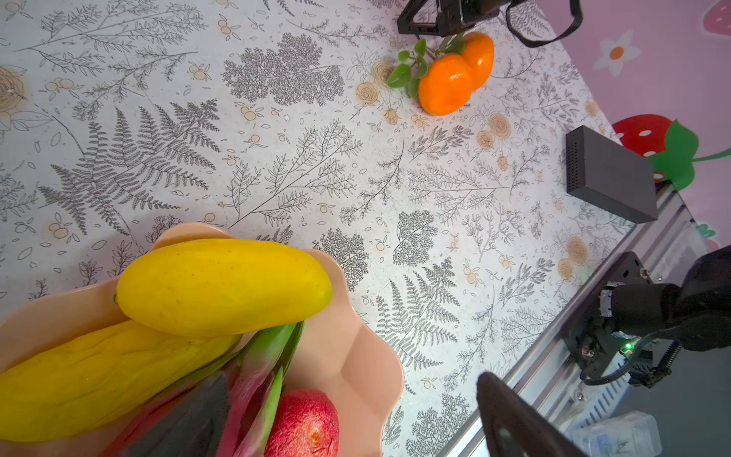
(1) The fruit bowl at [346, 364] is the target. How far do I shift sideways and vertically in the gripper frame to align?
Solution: left: 0.6 cm, then down: 9.7 cm
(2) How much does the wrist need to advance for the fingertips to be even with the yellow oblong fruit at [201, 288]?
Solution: about 5.9 cm
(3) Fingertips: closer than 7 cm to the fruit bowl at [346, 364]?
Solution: nope
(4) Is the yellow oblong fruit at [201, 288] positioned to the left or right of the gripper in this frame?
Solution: left
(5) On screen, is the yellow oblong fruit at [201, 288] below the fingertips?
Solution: nope
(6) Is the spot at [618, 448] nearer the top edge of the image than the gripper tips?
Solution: nope
